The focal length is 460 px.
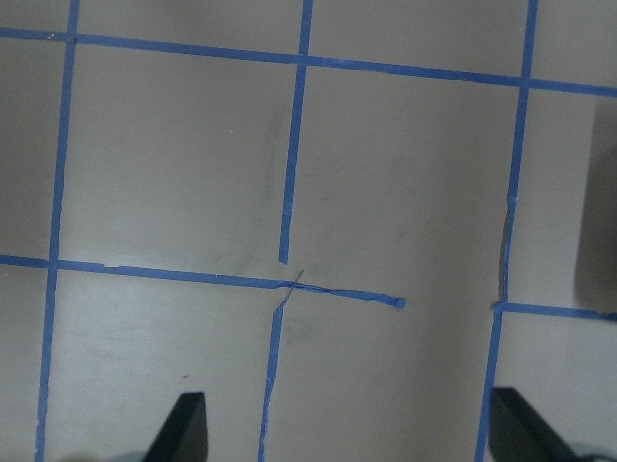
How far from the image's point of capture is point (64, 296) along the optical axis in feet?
1.648

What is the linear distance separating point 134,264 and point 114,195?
0.252 ft

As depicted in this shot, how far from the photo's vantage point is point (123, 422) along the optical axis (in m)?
0.512

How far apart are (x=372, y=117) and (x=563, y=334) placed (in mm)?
319

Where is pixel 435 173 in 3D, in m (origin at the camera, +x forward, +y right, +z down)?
(0.499, 0.136, -0.062)

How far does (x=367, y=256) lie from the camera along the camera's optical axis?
0.504 metres

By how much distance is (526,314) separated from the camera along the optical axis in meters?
0.510

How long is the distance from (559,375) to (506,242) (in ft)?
0.533

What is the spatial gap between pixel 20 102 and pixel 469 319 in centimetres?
53.5

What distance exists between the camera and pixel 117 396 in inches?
20.08

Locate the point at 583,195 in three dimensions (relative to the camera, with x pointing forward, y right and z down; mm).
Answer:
(503, 298, -39)

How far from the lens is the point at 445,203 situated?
0.502 m

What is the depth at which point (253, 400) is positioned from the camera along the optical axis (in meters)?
0.512

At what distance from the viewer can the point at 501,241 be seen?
1.656ft

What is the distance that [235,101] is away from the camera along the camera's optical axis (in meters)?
0.492

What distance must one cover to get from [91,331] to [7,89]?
27.2 centimetres

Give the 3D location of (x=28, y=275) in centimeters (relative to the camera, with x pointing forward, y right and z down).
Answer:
(50.0, -30.2, 4.8)

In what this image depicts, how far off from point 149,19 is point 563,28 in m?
0.437
